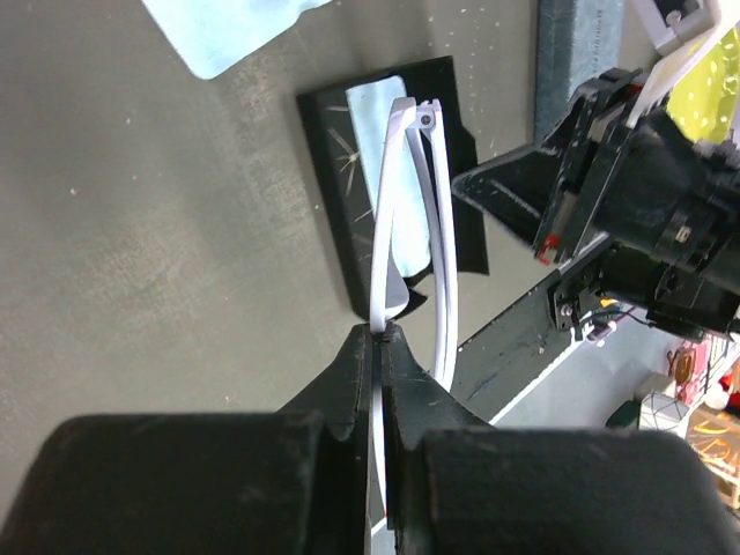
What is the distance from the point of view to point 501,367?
1.559 ft

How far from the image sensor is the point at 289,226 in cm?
29.3

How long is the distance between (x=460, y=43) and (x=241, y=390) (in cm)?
29.1

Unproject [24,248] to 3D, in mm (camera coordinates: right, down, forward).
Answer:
(-170, -15, 216)

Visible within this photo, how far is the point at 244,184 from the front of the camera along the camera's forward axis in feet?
0.88

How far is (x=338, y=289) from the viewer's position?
13.02 inches

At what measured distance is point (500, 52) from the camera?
0.35 m

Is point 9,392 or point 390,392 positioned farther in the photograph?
point 9,392

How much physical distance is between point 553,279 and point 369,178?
0.27m

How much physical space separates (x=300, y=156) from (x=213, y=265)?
8.5cm

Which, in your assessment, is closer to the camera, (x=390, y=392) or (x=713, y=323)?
(x=390, y=392)

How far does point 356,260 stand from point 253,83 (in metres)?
0.13

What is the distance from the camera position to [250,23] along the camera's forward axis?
242mm

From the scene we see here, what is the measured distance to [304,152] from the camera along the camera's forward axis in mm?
283

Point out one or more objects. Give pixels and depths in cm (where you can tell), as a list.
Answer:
- grey-blue case (578,46): 34.7 cm
- open black case (342,162): 29.8 cm
- white-framed sunglasses (386,208)

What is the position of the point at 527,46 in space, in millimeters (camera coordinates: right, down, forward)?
(123, -188, 363)

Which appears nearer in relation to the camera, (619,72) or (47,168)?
(47,168)

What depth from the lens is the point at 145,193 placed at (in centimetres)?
23.9
